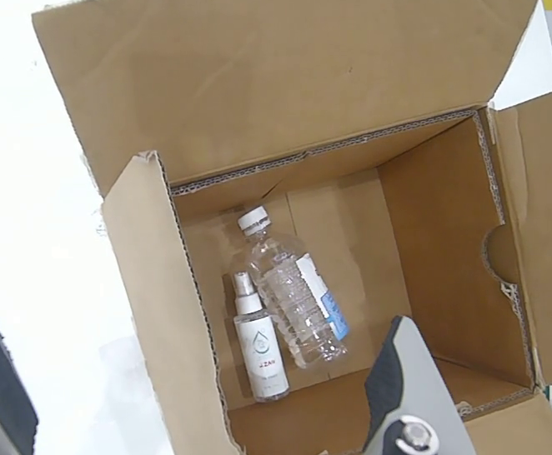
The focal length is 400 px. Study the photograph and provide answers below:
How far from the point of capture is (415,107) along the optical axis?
0.33 m

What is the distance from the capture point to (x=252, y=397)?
1.386ft

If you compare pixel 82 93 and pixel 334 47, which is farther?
pixel 334 47

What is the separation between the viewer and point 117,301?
1.351 feet

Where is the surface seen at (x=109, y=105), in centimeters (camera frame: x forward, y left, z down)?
(22.7, 9.4, -7.1)

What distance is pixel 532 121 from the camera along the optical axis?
34.7 cm

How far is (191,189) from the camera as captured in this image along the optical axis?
0.968ft

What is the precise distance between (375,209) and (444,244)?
0.09 m

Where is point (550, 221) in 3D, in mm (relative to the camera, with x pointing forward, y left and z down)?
(344, -207, -3)

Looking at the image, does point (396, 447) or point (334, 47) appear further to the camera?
point (334, 47)

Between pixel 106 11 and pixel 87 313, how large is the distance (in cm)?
30.9

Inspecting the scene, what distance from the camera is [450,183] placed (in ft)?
1.33

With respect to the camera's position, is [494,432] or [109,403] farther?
[109,403]

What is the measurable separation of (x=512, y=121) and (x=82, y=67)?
31.6 centimetres

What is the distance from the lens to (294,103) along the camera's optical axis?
0.28 meters

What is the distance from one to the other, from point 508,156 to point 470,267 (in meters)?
0.10

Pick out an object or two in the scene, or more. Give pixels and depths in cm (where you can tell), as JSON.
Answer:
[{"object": "small white spray bottle", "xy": [258, 348], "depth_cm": 40.6}, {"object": "clear water bottle", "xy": [294, 297]}, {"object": "open cardboard box", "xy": [298, 58], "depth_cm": 26.0}]

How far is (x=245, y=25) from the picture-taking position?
23.3 centimetres
